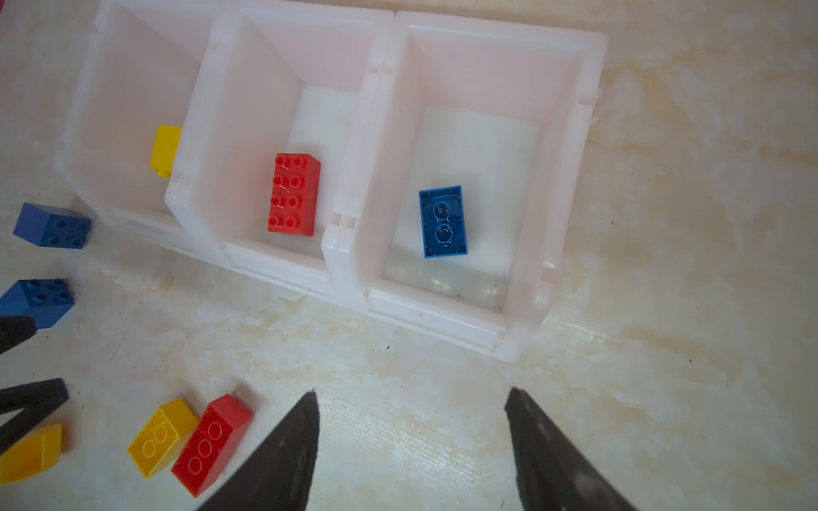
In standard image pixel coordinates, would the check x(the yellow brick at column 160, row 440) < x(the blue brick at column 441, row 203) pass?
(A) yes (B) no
(A)
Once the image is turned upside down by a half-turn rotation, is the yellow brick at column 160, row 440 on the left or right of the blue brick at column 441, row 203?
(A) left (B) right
(B)
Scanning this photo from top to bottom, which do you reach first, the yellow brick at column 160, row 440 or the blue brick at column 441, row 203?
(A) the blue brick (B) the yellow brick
(A)
